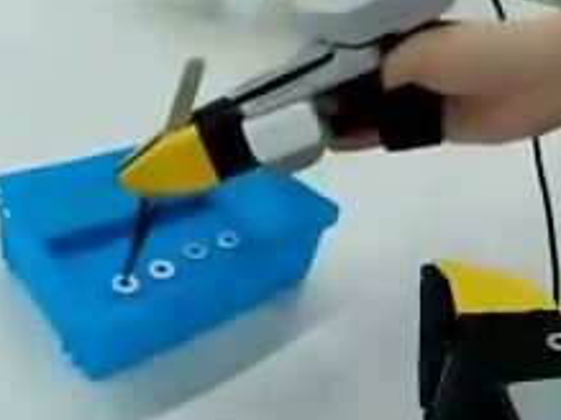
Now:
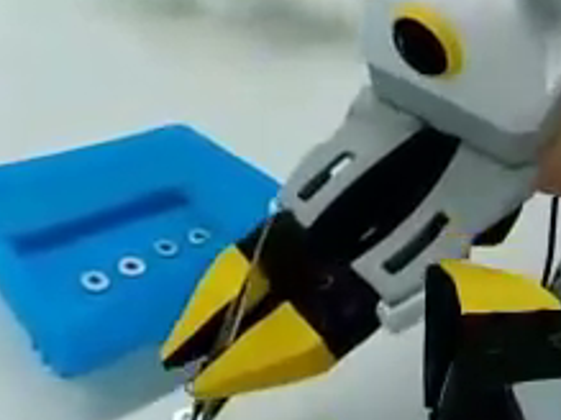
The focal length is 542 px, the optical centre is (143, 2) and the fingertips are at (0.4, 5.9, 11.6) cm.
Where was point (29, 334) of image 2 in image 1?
[59, 336]
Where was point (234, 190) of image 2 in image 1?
[263, 195]
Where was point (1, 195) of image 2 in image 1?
[32, 198]
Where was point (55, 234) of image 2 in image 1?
[86, 237]
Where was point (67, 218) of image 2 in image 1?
[98, 221]
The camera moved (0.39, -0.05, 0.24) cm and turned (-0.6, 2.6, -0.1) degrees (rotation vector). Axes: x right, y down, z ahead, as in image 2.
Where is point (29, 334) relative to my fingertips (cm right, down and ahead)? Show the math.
Match in image 1: (59, 336)
Lens distortion: too large to triangulate
Estimated depth ≈ 22.1 cm
Right of the camera ≈ -5.5 cm
Down from the camera ≈ 15.9 cm
From the fingertips = (right, down, depth) − fingertips = (-5.5, 15.9, 22.1) − (0.4, 5.9, 11.6) = (-5.9, 10.0, 10.5) cm
Between the fingers? no
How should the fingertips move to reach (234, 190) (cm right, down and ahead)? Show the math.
Match in image 1: (263, 195)
Lens distortion: too large to triangulate
Estimated depth ≈ 32.7 cm
Right of the camera ≈ 5.8 cm
Down from the camera ≈ 12.0 cm
From the fingertips = (right, down, depth) − fingertips = (5.8, 12.0, 32.7) − (0.4, 5.9, 11.6) = (5.4, 6.1, 21.1) cm
Between the fingers? no
